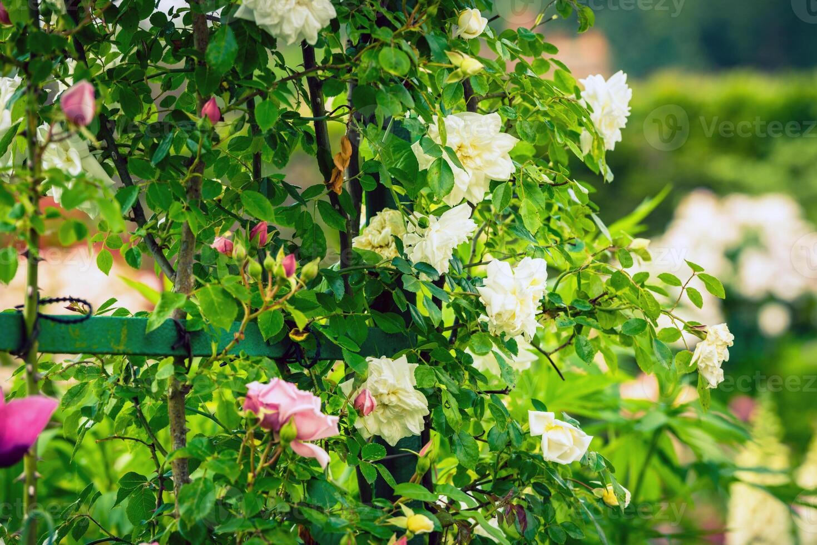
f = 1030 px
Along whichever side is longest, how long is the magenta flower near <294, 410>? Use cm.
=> 8.2 centimetres.
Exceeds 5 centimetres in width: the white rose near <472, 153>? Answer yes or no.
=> Yes.
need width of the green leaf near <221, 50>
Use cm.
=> 2.5 centimetres.
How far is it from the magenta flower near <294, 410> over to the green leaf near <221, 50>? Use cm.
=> 29.3 centimetres.
